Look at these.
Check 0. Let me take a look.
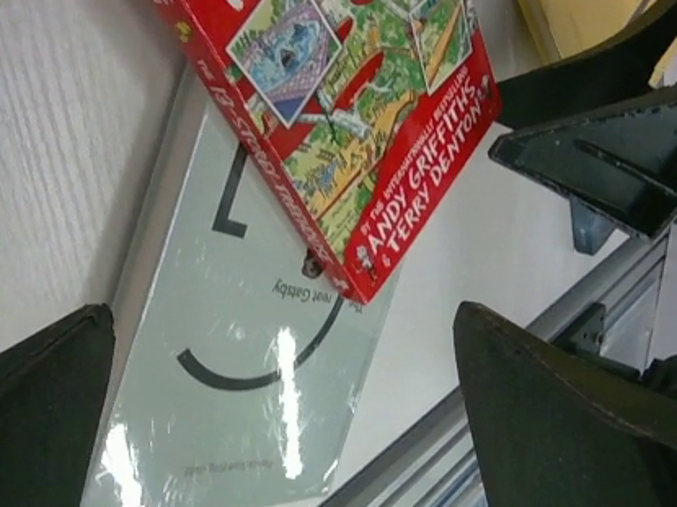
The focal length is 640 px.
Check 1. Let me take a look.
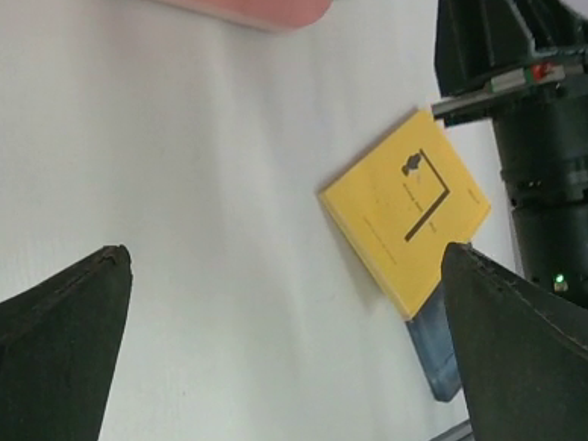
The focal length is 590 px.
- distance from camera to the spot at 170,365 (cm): 43.8
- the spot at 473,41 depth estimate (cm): 31.5
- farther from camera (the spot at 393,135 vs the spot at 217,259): spot at 393,135
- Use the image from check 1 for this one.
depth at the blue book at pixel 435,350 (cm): 66.0
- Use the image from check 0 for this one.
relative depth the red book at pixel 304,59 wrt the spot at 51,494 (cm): 10.9
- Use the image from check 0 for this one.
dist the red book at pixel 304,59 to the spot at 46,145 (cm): 9.0
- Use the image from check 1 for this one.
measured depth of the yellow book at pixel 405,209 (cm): 62.2
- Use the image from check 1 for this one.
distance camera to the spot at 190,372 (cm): 45.1
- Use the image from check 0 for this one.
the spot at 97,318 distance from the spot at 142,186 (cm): 9.5
